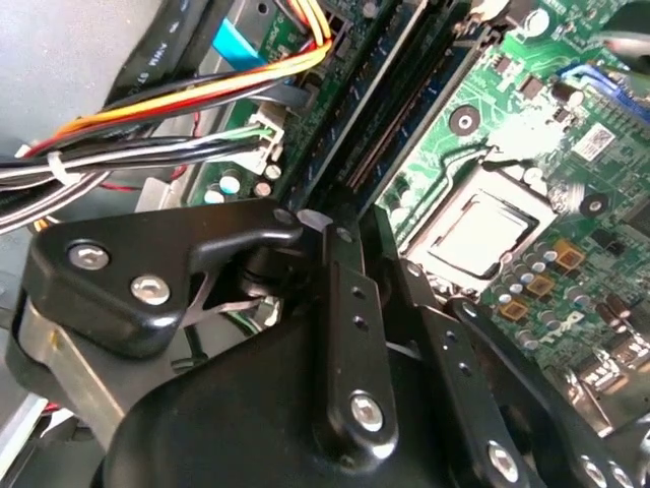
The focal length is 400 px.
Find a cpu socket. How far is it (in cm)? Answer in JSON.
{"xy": [491, 218], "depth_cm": 17.3}
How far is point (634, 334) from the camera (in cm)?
21.6
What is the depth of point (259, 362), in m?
0.075
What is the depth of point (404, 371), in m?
0.089
